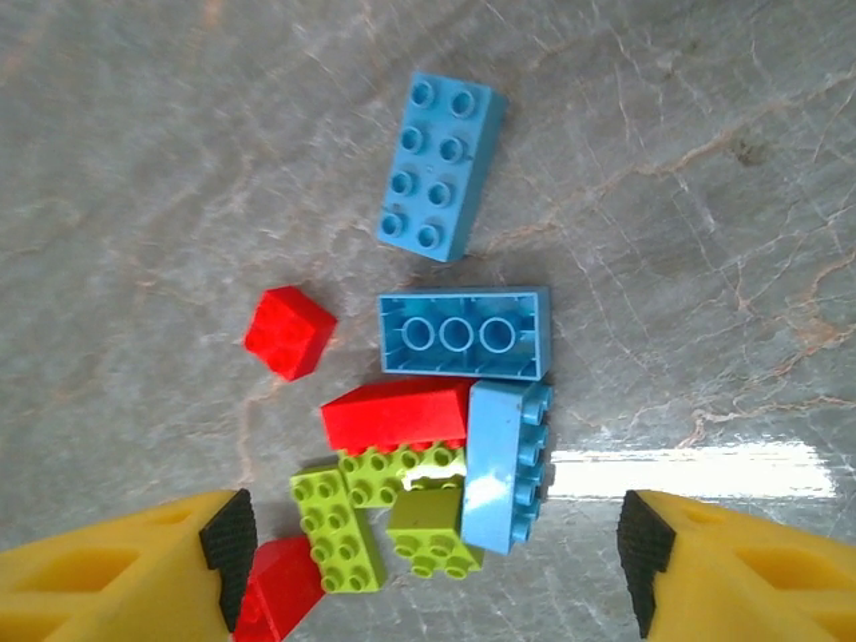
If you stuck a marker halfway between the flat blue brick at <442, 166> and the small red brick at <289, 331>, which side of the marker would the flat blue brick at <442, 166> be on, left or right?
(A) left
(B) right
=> B
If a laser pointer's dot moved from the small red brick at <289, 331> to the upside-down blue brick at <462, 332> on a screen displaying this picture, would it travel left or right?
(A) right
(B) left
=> A
